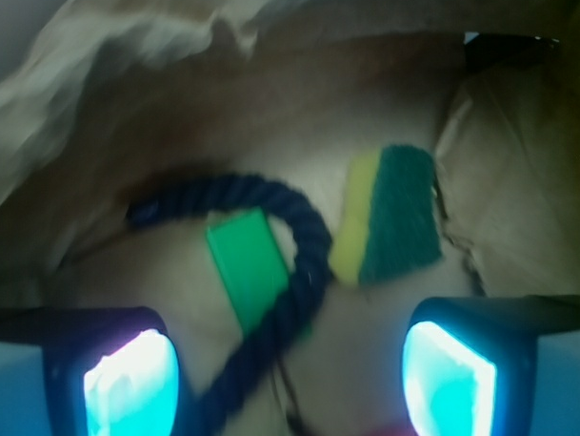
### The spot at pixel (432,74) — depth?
Roughly 155 millimeters.

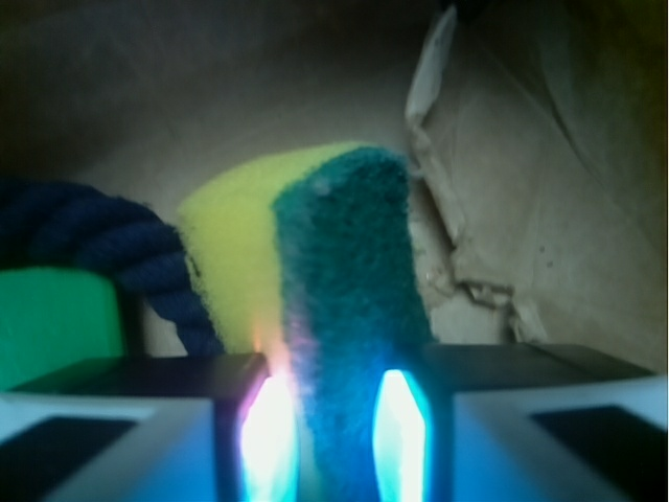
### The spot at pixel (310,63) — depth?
Roughly 101 millimeters.

